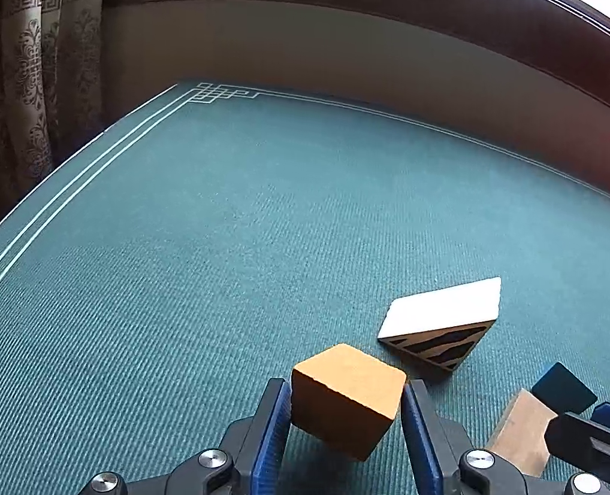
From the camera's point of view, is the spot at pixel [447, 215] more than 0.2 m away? Yep.
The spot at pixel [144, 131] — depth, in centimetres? It's about 31.5 cm away.
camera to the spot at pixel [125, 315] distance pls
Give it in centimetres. It's about 16.0 cm away.
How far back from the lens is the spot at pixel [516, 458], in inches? Somewhere near 4.4 in.
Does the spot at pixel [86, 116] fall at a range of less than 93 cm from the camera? Yep.
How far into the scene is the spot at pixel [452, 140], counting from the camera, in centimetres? Close to 40.3 cm.
